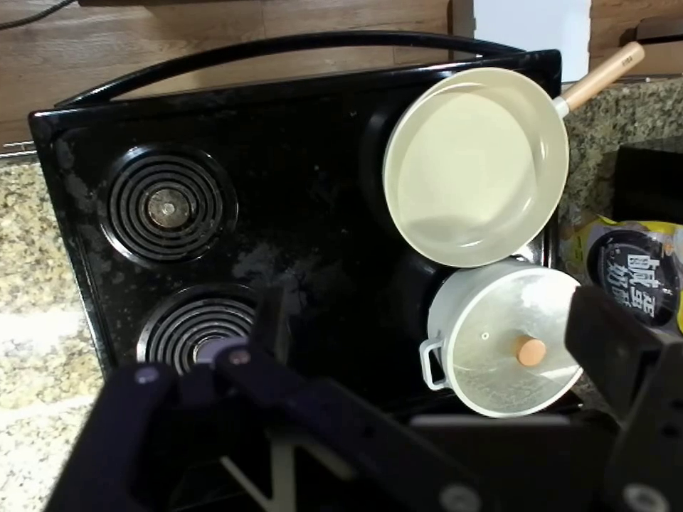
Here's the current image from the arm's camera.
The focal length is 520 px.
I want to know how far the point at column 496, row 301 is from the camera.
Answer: 0.756 meters.
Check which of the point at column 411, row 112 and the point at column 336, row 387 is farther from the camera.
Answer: The point at column 411, row 112.
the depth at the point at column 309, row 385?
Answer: 0.098 meters.
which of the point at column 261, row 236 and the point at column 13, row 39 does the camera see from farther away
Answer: The point at column 13, row 39.
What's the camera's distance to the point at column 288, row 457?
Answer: 0.096 meters.
